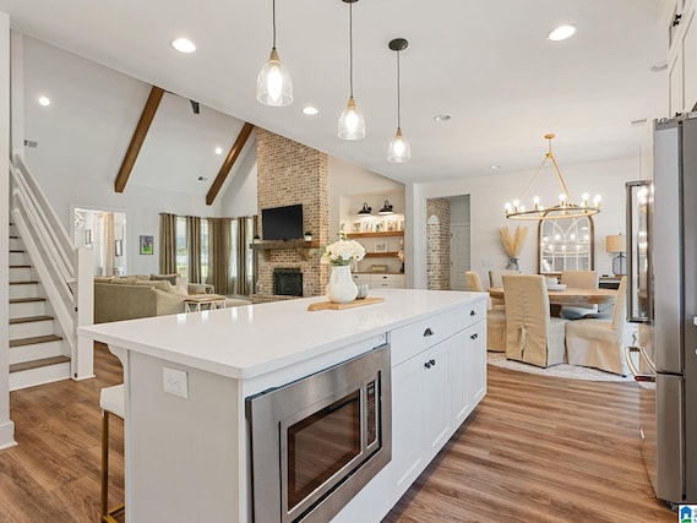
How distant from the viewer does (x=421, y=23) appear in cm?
263

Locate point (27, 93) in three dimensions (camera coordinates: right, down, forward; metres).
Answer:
(-5.59, -2.92, 6.63)

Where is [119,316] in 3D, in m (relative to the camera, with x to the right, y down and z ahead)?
(-3.52, 0.84, 5.91)

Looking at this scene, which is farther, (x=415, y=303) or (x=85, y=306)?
(x=85, y=306)

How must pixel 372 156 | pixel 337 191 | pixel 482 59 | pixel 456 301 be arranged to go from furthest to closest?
pixel 337 191 → pixel 372 156 → pixel 482 59 → pixel 456 301

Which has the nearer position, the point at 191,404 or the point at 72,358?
the point at 191,404

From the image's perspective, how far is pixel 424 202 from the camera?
822 cm

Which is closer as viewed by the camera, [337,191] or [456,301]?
[456,301]

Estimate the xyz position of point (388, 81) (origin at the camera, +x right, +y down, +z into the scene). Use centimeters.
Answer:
(35, -157, 346)

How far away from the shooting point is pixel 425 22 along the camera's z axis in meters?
2.61

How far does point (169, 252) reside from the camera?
10.0m

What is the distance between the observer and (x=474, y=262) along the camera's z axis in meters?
7.63

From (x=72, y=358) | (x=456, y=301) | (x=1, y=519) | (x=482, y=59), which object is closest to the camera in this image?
(x=1, y=519)

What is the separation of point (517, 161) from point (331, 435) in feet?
19.9

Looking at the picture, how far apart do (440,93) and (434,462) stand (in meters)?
3.10

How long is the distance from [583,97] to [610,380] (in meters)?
2.70

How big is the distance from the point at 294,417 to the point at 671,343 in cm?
174

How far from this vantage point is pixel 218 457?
1.08 m

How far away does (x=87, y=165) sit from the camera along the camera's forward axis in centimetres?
832

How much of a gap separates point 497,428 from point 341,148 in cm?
406

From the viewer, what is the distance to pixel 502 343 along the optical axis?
4.83 metres

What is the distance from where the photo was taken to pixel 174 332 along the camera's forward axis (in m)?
1.46

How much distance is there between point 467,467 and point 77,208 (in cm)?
918
